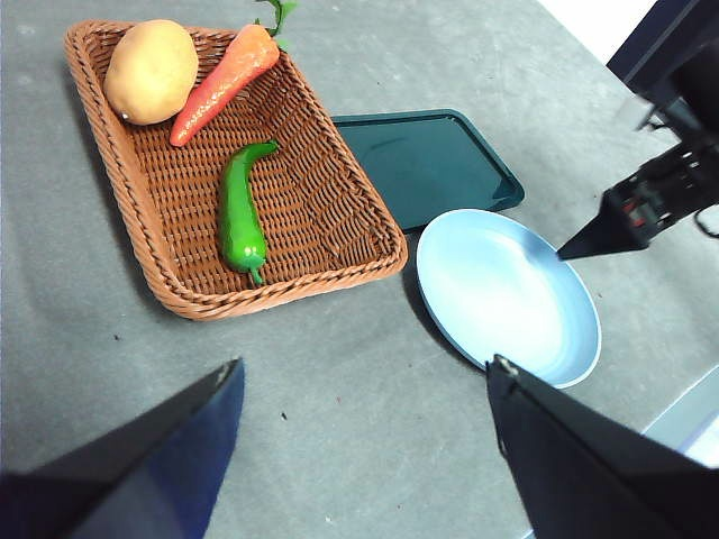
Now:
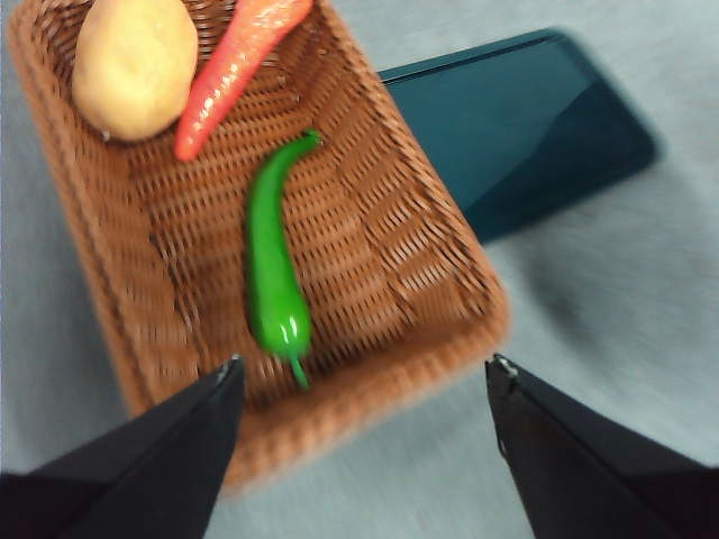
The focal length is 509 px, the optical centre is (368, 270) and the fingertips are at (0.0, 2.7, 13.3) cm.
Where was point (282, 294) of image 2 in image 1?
[248, 226]
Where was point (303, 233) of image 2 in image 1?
[261, 203]
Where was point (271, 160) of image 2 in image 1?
[241, 153]
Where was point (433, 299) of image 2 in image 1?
[354, 249]
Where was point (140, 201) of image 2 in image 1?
[142, 166]
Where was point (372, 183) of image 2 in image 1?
[314, 175]
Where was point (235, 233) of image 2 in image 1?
[210, 197]
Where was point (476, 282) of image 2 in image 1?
[386, 232]
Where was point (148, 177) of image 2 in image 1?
[148, 153]
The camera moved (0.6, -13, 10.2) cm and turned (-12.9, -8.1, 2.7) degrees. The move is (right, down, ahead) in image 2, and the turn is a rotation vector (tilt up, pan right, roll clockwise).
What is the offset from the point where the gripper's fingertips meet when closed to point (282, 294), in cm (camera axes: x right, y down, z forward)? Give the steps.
In image 1: (248, 226)
Lens distortion: small
With the camera's turn undone = (248, 226) rotated by (12.9, 8.1, -2.7) degrees = (314, 113)
Disparity in y = 113 - 294 = -181 px
Pixels from centre = 113 - 270 = -157 px
Depth = (focal length * move down - pixels from centre * move ahead) / disparity = (509 * (-13) - (-157) * 10.2) / (-181) = (-6617 - (-1601.4)) / (-181) = -5015.6 / (-181) = 27.7 cm
Right of the camera = (x - centre x) * depth / focal length = (282 - 368) * 27.7 / 509 = -4.7 cm
Down from the camera = (y - centre y) * depth / focal length = (294 - 270) * 27.7 / 509 = 1.3 cm
Offset = (right, down, depth) - fingertips = (-4.7, 1.3, 27.7) - (0.0, 2.7, 13.3) = (-4.7, -1.4, 14.4) cm
Between the fingers? no
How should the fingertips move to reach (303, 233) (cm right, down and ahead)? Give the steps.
In image 1: (261, 203)
Lens distortion: small
With the camera's turn undone = (261, 203) rotated by (12.9, 8.1, -2.7) degrees = (325, 87)
Disparity in y = 87 - 233 = -146 px
Pixels from centre = 87 - 270 = -183 px
Depth = (focal length * move down - pixels from centre * move ahead) / disparity = (509 * (-13) - (-183) * 10.2) / (-146) = (-6617 - (-1866.6)) / (-146) = -4750.4 / (-146) = 32.5 cm
Right of the camera = (x - centre x) * depth / focal length = (303 - 368) * 32.5 / 509 = -4.2 cm
Down from the camera = (y - centre y) * depth / focal length = (233 - 270) * 32.5 / 509 = -2.4 cm
Offset = (right, down, depth) - fingertips = (-4.2, -2.4, 32.5) - (0.0, 2.7, 13.3) = (-4.2, -5.1, 19.2) cm
Between the fingers? no
